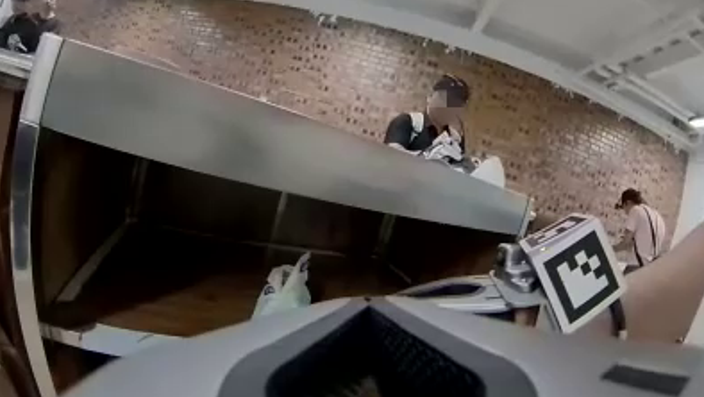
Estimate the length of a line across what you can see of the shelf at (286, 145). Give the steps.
Physical size ≈ 7.6 cm
Edges: (273, 189), (296, 114)
Apparent size = sqrt((296 - 273)^2 + (189 - 114)^2) = 78 px
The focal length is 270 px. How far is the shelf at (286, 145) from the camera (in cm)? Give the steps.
Distance = focal length * physical size / apparent size = 270 * 7.6 / 78 = 26.3 cm
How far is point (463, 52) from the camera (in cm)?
247.4
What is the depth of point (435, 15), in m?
2.461
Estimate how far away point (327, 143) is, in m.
0.274
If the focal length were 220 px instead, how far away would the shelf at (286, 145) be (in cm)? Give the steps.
Distance = focal length * physical size / apparent size = 220 * 7.6 / 78 = 21.4 cm
